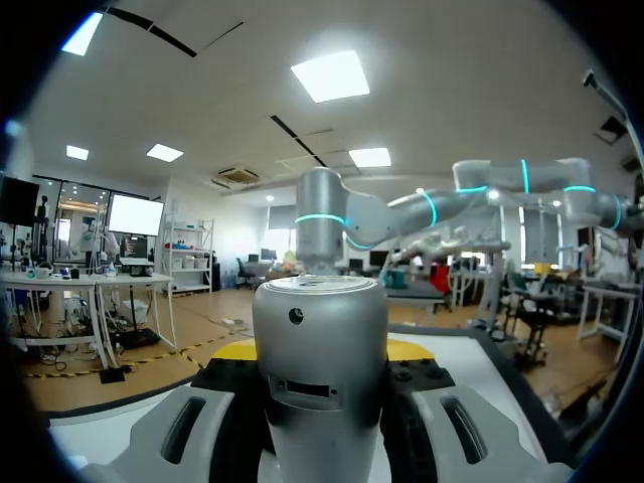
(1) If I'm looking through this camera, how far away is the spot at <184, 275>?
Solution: 398.8 cm
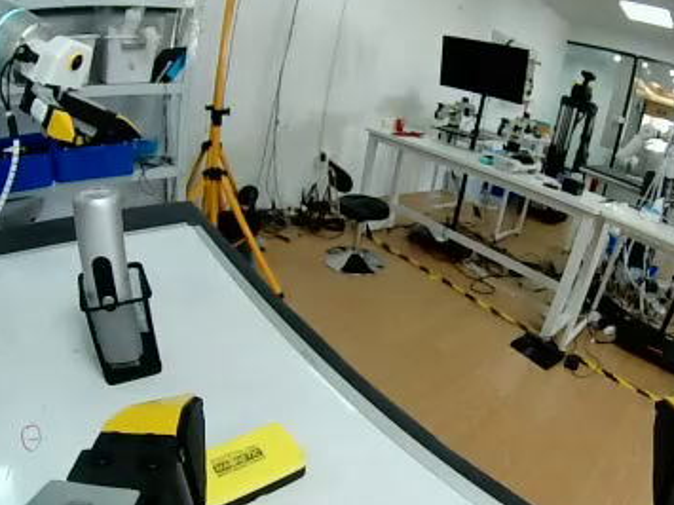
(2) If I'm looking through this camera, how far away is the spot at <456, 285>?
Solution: 226.6 cm
